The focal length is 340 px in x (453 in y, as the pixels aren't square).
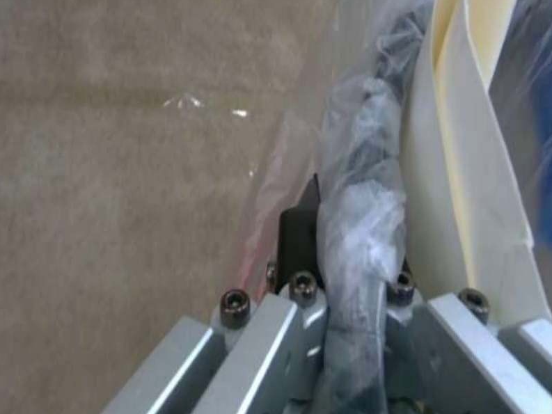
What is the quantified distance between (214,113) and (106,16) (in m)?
0.27

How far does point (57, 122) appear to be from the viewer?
1.921 feet

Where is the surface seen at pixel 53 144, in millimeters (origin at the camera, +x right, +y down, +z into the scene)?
(-356, -76, 567)

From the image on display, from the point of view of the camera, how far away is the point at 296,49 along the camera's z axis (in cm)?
90.2

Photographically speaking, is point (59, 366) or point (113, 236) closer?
point (59, 366)

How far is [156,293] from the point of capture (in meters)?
0.50

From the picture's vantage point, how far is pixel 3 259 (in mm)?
466

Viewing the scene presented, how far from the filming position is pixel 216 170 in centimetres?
63.9

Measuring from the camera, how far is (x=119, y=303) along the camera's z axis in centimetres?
48.1

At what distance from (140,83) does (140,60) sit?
4.9 cm

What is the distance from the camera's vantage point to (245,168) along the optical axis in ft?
2.19

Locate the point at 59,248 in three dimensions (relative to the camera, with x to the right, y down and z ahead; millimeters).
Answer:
(-299, 43, 491)

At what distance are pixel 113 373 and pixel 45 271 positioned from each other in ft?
0.46

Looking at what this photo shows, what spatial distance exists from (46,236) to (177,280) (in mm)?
183

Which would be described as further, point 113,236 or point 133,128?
point 133,128

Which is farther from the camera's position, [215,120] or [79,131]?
[215,120]

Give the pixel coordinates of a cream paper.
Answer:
(466, 162)

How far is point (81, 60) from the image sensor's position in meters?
0.66
